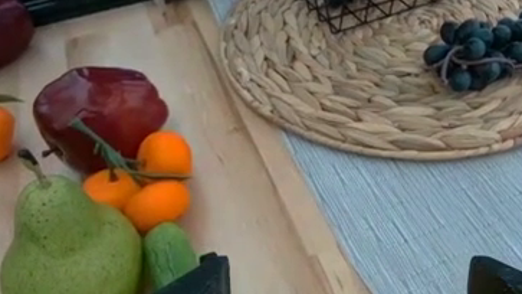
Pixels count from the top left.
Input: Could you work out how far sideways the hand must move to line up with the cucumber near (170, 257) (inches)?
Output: 3.8 inches to the left
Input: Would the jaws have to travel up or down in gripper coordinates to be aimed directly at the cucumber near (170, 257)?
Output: Down
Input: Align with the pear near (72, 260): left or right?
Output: Left
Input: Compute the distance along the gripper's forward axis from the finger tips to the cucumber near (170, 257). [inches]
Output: 5.9 inches
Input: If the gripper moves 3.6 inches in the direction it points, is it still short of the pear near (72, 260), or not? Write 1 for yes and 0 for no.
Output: 1
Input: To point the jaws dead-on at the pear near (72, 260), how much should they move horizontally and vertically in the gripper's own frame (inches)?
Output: 5.4 inches to the left; 2.5 inches down
